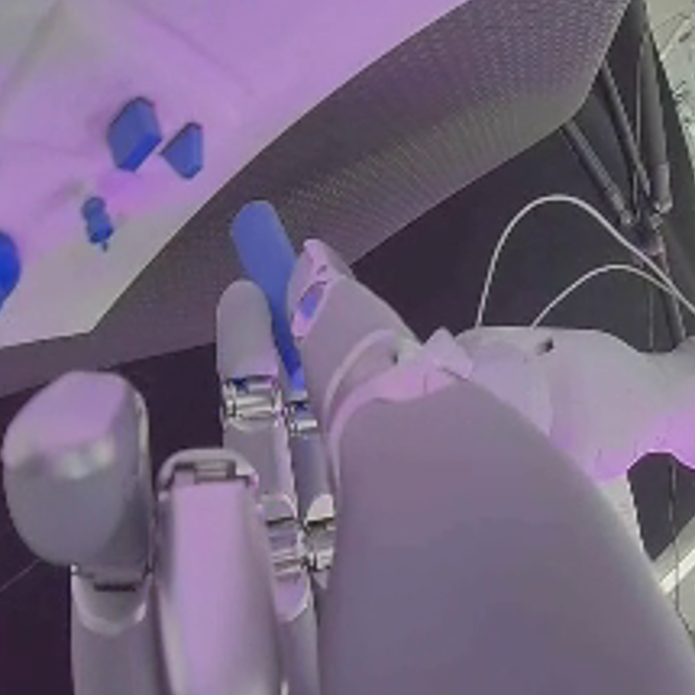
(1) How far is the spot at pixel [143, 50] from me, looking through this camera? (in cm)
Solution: The depth is 16.2 cm.
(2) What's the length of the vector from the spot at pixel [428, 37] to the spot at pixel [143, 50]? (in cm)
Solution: 18.3 cm or so.
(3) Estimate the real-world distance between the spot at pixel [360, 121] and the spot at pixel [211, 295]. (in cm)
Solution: Close to 25.2 cm.
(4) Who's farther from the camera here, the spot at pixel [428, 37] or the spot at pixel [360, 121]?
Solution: The spot at pixel [360, 121].
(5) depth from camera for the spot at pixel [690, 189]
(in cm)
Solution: 123.5 cm.
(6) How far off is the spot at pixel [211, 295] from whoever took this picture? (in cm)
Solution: Looks like 50.2 cm.
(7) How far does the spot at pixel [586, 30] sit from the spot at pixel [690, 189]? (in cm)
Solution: About 135.2 cm apart.
